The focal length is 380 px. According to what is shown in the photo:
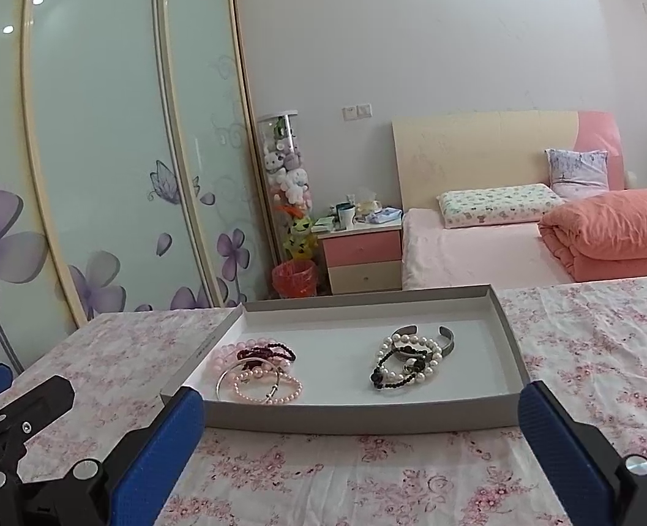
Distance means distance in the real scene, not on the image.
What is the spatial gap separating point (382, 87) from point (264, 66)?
78.9 centimetres

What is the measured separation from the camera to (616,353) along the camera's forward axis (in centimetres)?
28.5

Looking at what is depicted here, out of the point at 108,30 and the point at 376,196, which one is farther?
the point at 376,196

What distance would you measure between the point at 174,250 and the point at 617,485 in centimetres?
166.6

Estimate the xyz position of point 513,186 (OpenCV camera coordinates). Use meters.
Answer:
(1.134, -0.475, 2.040)

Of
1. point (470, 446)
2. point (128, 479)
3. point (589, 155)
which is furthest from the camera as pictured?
point (589, 155)

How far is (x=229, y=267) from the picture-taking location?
1964 mm

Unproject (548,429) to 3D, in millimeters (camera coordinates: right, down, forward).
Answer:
(58, 43, 79)

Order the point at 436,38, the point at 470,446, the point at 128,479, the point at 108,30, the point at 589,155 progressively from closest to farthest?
the point at 128,479 < the point at 470,446 < the point at 108,30 < the point at 589,155 < the point at 436,38

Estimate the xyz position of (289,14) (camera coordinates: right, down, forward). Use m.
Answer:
(-0.260, -1.616, 2.073)

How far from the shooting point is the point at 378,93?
2.139m

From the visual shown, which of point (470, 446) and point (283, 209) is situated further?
point (283, 209)

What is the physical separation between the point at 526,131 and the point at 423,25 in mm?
909

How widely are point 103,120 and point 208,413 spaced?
1281mm

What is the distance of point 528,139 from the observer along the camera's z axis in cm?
194.4

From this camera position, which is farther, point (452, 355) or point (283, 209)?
point (283, 209)

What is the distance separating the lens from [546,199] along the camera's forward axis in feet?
5.502

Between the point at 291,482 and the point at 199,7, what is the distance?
7.433 ft

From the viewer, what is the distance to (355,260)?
6.975 ft

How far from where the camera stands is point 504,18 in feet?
5.880

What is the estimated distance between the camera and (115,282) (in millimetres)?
1190

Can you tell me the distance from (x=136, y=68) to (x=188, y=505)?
161.5 centimetres

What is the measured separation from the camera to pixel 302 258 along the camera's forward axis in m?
2.318
